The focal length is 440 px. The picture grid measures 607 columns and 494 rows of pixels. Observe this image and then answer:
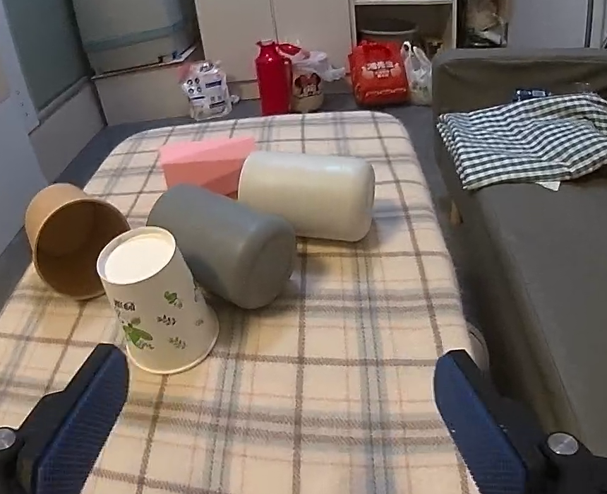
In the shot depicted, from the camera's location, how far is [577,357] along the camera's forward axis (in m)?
0.476

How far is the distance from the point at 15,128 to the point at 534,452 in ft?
5.758

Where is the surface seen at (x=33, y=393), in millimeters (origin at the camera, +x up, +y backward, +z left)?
(-113, -269, 202)

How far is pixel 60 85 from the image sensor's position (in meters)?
1.667

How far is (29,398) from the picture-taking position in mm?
266

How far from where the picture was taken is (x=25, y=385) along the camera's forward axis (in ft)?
0.901

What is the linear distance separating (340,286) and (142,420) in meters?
0.177

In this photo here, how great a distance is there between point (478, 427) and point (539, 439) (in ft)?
0.050

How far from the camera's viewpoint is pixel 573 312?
0.530 meters

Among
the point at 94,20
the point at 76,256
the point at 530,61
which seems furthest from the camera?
the point at 94,20

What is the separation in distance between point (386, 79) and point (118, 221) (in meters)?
1.652

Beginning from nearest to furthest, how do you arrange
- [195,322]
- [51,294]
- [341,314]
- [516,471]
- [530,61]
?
[516,471], [195,322], [341,314], [51,294], [530,61]

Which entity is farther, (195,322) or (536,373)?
(536,373)

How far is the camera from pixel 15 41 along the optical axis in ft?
4.324

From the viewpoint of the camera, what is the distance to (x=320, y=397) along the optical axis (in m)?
0.264

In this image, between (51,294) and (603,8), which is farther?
(603,8)

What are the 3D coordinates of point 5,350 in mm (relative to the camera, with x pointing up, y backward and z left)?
(-91, -301, 252)

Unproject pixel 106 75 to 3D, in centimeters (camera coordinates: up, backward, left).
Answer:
(83.9, -186.6, 96.7)

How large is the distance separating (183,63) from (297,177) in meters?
1.776

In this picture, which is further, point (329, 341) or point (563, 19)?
point (563, 19)

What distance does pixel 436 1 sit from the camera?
5.687 ft

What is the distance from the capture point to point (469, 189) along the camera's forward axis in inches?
31.68

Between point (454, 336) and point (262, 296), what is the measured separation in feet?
0.455
